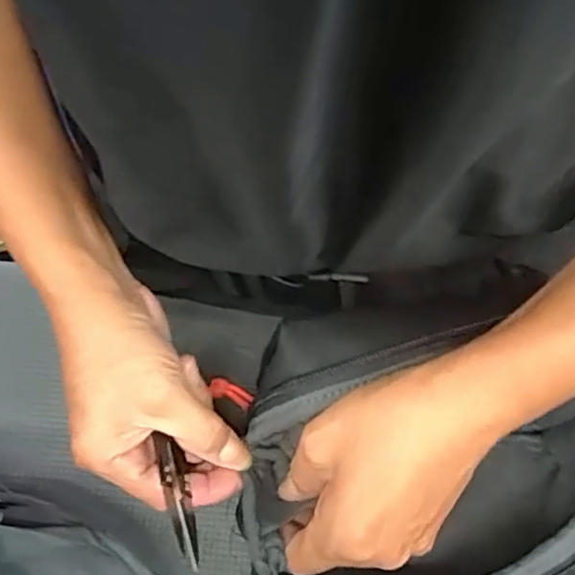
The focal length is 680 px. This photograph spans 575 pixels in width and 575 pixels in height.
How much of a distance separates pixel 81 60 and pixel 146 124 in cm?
2.7

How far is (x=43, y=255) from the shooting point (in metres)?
0.29

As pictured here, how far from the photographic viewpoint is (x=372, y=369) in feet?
0.89

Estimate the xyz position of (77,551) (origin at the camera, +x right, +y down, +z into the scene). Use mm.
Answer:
(-87, 110, 265)

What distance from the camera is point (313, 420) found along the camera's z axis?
265 mm

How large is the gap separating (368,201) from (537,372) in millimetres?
82

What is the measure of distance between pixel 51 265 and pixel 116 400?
6.4 cm

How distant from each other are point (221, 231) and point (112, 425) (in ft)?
0.30

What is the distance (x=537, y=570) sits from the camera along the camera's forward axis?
251 mm

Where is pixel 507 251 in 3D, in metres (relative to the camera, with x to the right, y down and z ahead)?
(0.102, -0.013, 0.330)

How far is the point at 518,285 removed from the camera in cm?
35.9

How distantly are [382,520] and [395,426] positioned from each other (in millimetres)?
36

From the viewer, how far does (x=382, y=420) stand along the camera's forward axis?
0.808ft

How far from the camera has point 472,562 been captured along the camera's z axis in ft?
0.99

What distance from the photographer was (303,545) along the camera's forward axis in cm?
25.9

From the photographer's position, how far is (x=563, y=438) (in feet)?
0.99

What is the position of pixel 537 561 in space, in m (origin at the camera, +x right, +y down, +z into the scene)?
(0.097, 0.107, 0.252)

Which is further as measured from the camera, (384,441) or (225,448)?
(225,448)

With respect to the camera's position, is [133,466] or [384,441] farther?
[133,466]

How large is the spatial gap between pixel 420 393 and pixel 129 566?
0.478 ft
